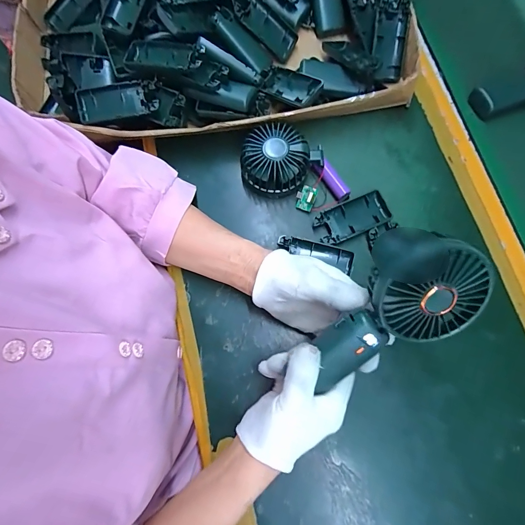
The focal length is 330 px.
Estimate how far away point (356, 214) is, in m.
0.412
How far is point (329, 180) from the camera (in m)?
0.419
